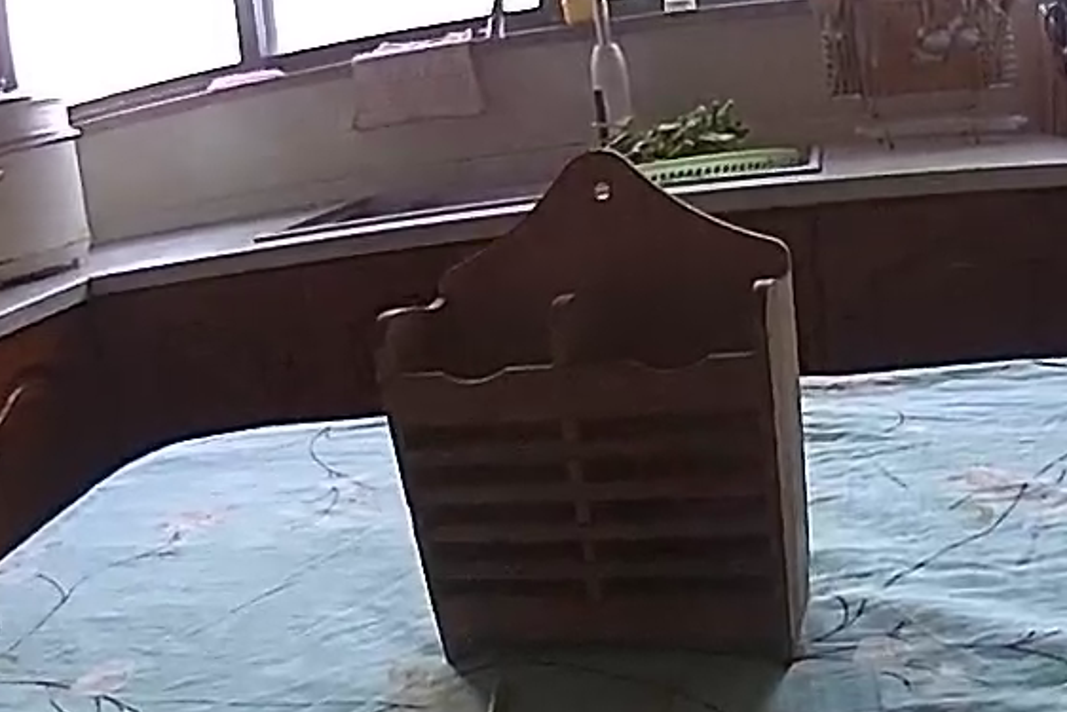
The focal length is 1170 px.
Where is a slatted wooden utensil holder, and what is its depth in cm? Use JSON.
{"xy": [595, 392], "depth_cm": 37.6}
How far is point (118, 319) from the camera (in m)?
1.45
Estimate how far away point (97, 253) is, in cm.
167.3
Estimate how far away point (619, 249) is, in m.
0.42
